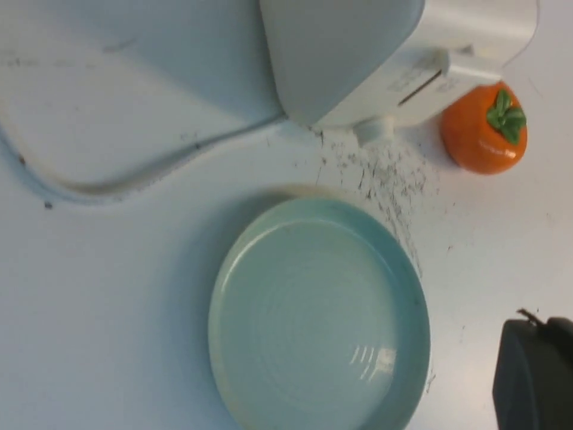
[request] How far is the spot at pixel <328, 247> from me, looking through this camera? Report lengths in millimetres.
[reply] 418 millimetres
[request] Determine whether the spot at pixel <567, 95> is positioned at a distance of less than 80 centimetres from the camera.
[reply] yes
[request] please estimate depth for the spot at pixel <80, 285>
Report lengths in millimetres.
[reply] 330 millimetres
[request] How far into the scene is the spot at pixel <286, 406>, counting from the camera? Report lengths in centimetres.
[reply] 37.2 centimetres
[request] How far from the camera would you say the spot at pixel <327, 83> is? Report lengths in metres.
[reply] 0.362 metres
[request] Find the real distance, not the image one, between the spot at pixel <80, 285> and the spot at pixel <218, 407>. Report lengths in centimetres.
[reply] 11.6 centimetres
